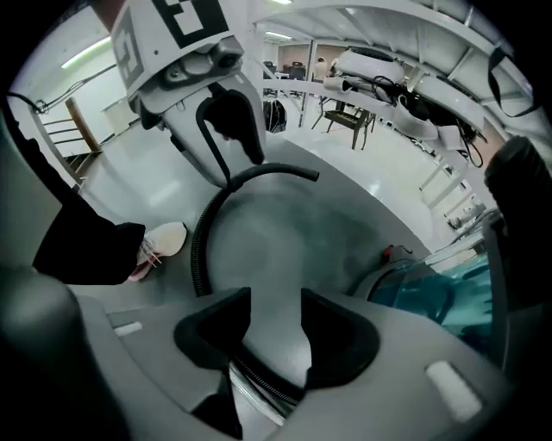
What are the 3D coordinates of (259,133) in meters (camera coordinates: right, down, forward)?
(-0.021, -0.109, 0.138)

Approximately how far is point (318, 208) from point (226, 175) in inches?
13.98

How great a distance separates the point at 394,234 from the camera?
38.8cm

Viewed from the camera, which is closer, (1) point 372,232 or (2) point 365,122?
(1) point 372,232

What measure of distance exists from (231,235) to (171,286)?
22.3 cm

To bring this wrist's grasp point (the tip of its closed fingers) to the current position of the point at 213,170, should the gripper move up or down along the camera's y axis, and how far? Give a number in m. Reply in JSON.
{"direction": "up", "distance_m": 0.105}

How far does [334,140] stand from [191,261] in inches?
52.48

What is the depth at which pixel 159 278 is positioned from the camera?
0.28 m

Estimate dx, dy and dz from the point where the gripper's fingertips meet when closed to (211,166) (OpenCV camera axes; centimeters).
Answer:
(-5.5, -10.7, 0.6)

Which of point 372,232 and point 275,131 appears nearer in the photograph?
point 372,232

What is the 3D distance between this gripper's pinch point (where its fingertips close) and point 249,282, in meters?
0.22

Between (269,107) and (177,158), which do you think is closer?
(177,158)

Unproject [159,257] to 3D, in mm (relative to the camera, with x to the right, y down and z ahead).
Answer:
(-351, 105, 305)

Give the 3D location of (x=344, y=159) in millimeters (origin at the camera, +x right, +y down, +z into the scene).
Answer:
(496, -460, 831)

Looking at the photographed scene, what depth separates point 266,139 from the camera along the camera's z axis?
0.66 metres

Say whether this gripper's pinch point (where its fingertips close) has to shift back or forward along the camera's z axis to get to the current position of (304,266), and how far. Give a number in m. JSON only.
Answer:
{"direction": "forward", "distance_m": 0.218}

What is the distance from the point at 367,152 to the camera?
1278 millimetres

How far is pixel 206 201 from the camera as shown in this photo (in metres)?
0.42

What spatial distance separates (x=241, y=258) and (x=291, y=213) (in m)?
0.20

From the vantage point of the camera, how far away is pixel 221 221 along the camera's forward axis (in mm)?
380

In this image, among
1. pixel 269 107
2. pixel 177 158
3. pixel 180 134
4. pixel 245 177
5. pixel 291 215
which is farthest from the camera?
pixel 269 107

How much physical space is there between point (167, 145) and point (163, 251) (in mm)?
847

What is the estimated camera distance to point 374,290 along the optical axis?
209mm

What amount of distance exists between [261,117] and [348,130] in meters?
2.41

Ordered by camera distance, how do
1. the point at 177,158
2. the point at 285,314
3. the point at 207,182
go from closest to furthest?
the point at 285,314 → the point at 207,182 → the point at 177,158

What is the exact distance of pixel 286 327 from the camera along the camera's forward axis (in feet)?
0.81

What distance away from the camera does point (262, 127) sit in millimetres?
139
